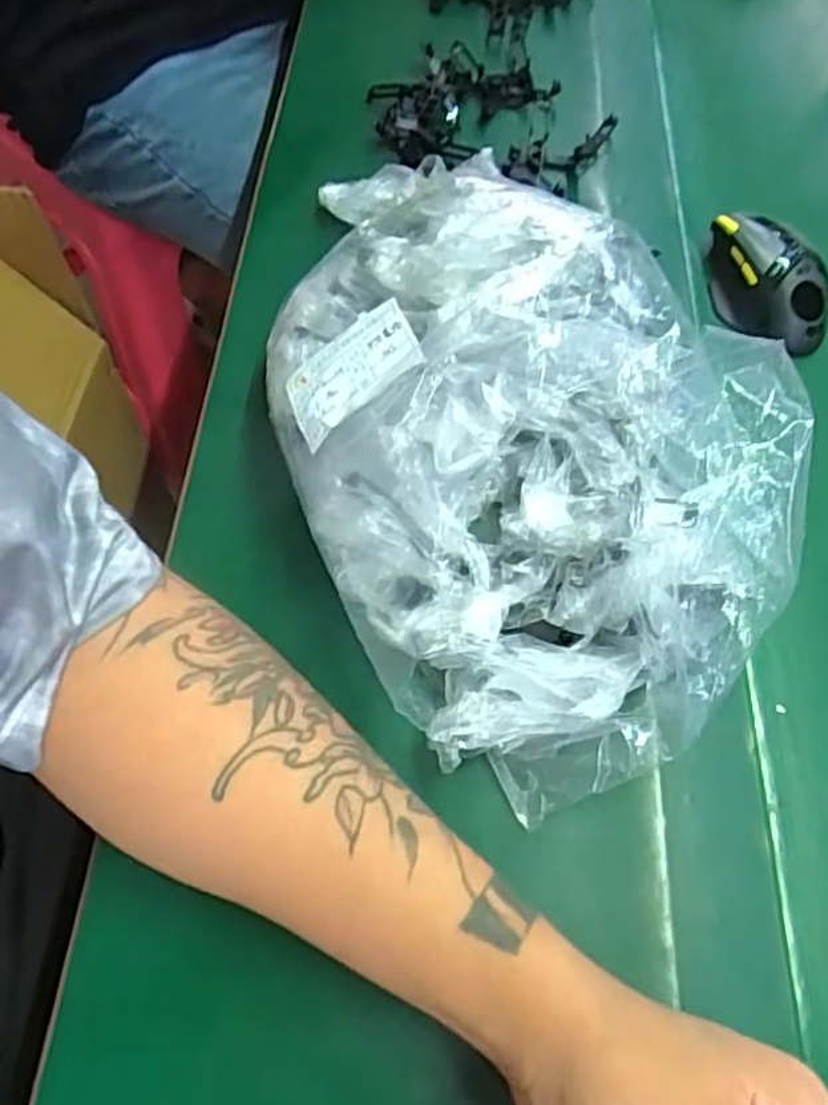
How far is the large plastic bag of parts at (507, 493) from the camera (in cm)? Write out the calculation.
Opposite edges: (529, 186), (529, 830)
Physical span ≈ 32.2 cm
Span in pixels = 830 − 186 = 644 px
Focal length ≈ 760 px
Depth = focal length × physical span / span in pixels = 760 × 32.2 / 644 = 38.0 cm
